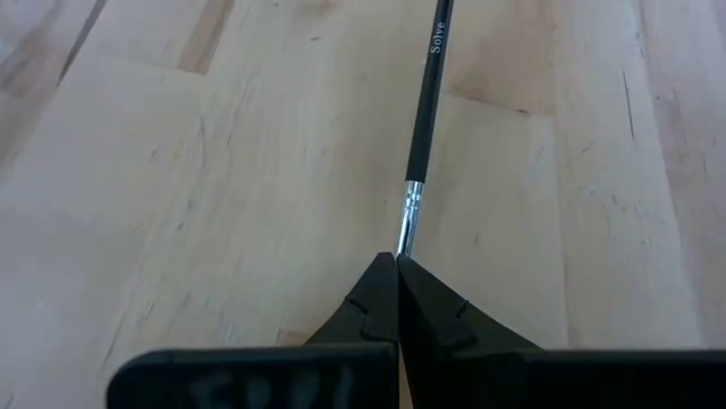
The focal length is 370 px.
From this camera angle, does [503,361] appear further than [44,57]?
No

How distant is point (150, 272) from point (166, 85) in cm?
6.2

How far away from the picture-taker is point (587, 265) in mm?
120

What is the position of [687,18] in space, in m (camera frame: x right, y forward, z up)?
(0.153, 0.173, 0.090)

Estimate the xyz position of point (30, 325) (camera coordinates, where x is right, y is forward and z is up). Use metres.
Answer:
(-0.085, 0.092, -0.030)

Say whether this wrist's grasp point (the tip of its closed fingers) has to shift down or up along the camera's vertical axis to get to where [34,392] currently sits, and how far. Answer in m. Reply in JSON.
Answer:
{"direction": "down", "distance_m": 0.025}

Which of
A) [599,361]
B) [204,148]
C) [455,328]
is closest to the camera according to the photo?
[599,361]

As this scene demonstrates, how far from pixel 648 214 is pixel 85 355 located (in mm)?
180

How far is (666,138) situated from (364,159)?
123 millimetres

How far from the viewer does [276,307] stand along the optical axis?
0.335 feet

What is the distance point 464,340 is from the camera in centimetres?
6.1

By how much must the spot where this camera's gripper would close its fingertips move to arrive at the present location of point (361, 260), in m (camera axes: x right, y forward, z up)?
(-0.012, 0.000, 0.004)

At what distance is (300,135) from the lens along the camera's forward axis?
0.122 meters

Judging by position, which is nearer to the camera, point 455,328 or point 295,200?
point 455,328

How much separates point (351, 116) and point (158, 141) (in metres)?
0.062

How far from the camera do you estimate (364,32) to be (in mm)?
141

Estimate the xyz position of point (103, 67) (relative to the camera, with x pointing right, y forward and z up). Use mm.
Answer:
(-87, 120, 47)

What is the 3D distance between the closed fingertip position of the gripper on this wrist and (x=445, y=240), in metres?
0.018

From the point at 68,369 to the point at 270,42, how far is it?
4.56 inches

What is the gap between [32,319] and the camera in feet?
0.304

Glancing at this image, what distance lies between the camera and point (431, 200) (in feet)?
0.394

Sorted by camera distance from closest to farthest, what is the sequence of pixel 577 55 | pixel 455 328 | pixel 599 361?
pixel 599 361 → pixel 455 328 → pixel 577 55

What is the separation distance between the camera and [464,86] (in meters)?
0.139

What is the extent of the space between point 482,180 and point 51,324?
13.1cm

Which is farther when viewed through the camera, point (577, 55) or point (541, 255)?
point (577, 55)

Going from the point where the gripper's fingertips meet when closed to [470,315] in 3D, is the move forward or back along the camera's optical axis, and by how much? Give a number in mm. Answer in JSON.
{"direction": "back", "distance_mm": 40}

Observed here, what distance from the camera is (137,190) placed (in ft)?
0.353
